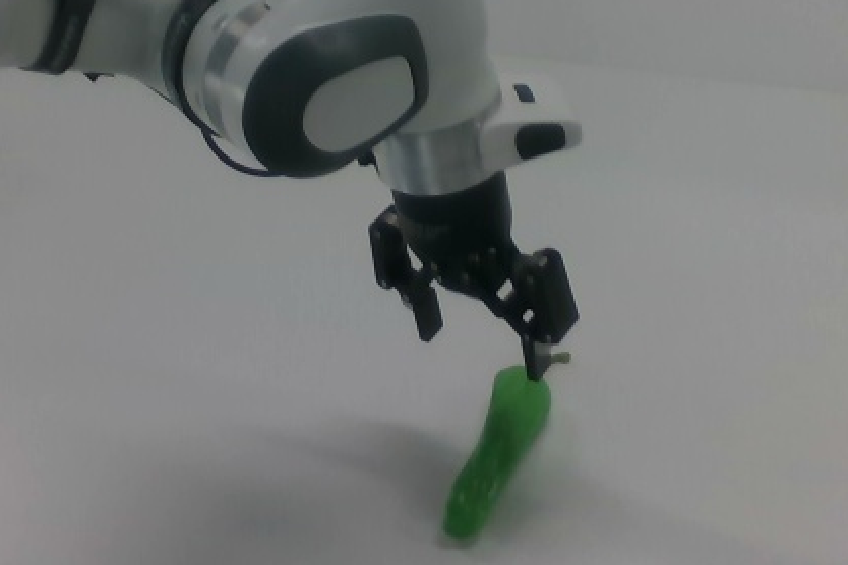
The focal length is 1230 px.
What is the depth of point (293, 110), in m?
0.644
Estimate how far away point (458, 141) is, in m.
0.730
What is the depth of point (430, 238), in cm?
77.7
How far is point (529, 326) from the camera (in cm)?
80.7
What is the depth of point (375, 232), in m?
0.850
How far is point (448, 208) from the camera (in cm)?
76.0
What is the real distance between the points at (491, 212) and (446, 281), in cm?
8.4
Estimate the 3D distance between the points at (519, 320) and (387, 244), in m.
0.107
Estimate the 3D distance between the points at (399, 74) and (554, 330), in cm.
22.5
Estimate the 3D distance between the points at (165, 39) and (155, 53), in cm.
1.3
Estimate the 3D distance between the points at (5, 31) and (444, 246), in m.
0.300
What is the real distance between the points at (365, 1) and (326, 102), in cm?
6.0
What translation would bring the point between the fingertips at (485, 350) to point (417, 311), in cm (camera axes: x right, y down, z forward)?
-4.7, -2.6, 0.5
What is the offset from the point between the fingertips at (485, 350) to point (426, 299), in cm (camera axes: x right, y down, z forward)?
-4.1, -3.4, 0.9
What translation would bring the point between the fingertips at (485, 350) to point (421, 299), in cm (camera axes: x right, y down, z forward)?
-4.4, -3.5, 0.5
